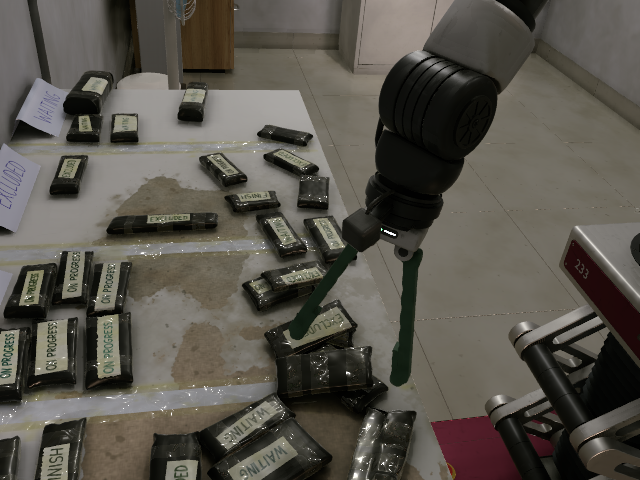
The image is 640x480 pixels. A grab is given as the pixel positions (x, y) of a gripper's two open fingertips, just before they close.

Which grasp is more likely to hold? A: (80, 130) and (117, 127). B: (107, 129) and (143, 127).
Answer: B

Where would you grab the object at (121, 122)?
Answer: [[107, 131], [143, 130]]

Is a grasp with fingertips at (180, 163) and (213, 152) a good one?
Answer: No

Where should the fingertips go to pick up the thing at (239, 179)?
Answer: [[206, 180], [250, 176]]

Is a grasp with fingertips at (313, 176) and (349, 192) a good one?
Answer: No

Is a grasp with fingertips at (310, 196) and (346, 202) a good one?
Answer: No

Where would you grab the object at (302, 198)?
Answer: [[293, 193], [332, 196]]

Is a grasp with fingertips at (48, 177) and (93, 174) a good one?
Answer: Yes

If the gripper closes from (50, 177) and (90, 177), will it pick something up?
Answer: Yes

